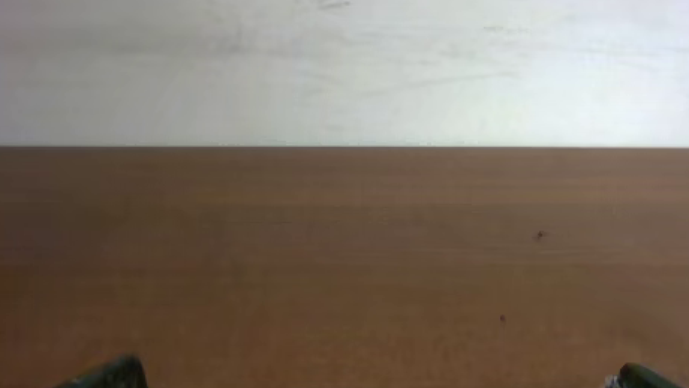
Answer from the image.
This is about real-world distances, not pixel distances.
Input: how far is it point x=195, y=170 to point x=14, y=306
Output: 0.244 metres.
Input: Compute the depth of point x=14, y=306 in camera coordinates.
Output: 0.380 metres.
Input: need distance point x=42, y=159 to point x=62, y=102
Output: 0.074 metres.
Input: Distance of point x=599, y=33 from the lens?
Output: 0.546 metres.
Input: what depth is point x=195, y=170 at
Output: 0.584 metres.
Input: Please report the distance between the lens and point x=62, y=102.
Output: 0.635 metres.
